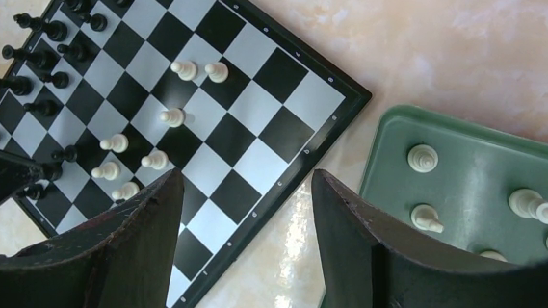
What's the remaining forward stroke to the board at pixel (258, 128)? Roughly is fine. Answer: 10 cm.
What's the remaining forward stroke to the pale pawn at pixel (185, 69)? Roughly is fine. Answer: 15 cm.
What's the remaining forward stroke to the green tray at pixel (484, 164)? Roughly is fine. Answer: 6 cm.
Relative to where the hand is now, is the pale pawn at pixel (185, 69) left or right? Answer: Left, no doubt.
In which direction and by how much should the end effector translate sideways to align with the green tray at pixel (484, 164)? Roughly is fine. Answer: Around 16 cm to the right.
